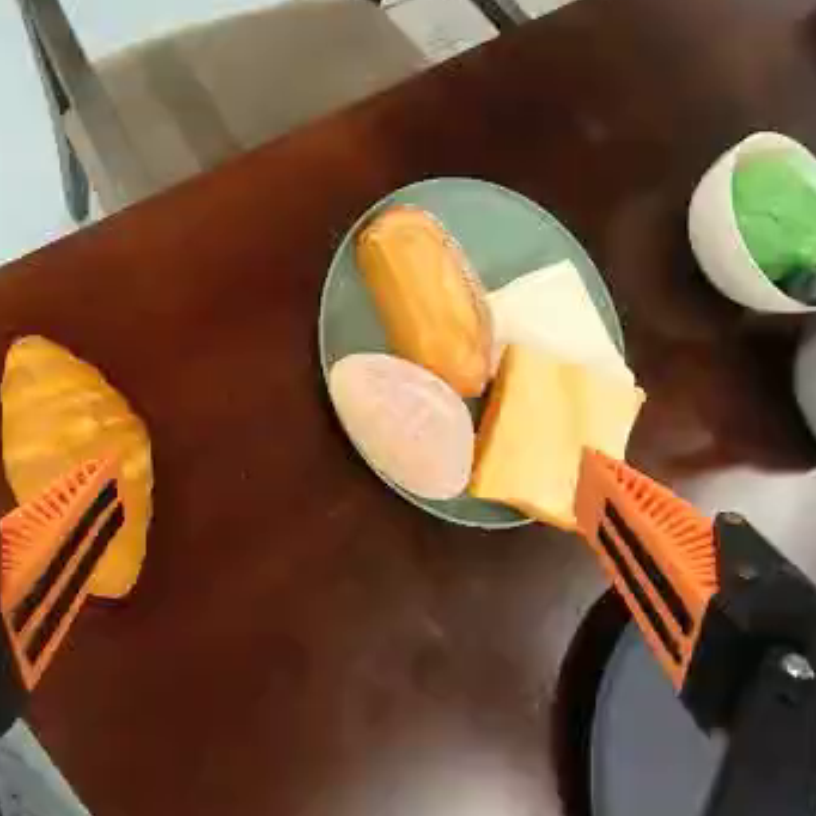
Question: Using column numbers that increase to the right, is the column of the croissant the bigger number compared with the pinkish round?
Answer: no

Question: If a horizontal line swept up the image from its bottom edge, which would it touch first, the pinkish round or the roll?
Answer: the pinkish round

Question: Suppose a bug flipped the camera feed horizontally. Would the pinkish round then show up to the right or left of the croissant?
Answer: left

